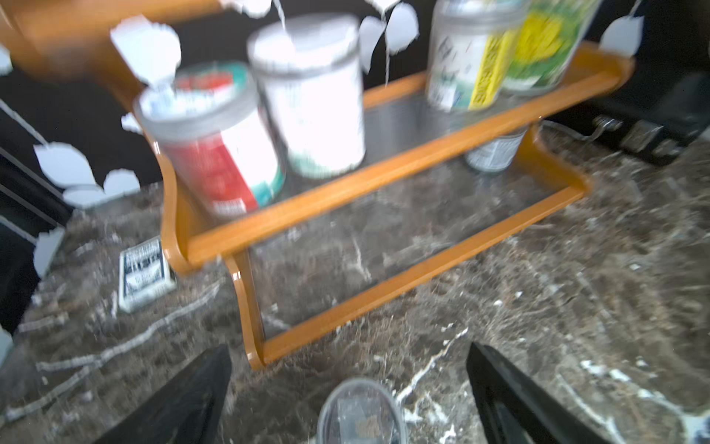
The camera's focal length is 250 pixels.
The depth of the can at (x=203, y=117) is 15.9 centimeters.
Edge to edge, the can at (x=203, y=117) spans 7.1 centimeters.
